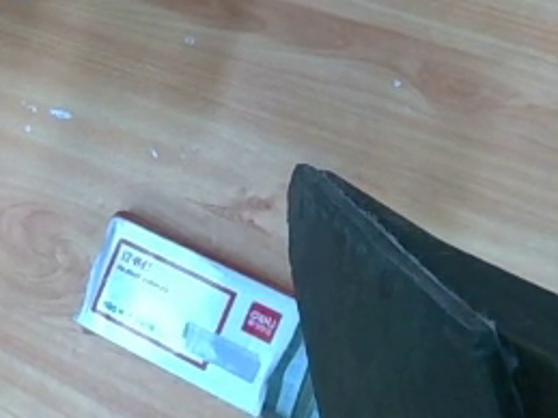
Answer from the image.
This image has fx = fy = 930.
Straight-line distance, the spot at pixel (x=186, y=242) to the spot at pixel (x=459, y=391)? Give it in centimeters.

22.9 centimetres

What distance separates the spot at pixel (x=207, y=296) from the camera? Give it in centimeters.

30.2 centimetres

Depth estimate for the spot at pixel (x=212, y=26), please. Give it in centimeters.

31.4 centimetres

